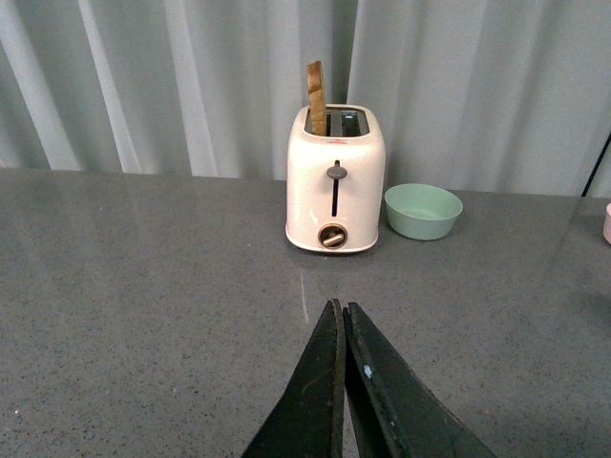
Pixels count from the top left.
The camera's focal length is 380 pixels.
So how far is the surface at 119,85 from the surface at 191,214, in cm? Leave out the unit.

26.9

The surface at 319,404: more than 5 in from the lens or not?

No.

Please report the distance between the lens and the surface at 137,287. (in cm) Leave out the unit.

48.5

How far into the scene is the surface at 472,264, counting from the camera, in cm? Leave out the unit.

53.6

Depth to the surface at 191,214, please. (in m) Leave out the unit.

0.655

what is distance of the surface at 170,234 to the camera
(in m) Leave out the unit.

0.598

